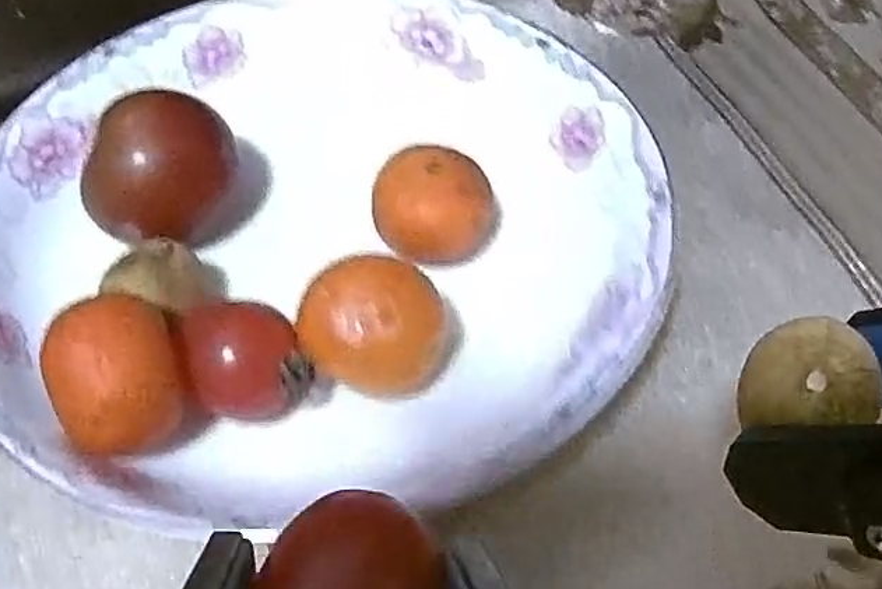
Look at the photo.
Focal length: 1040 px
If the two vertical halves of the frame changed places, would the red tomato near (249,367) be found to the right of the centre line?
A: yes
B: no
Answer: A
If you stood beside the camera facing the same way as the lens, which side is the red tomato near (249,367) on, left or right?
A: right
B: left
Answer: B
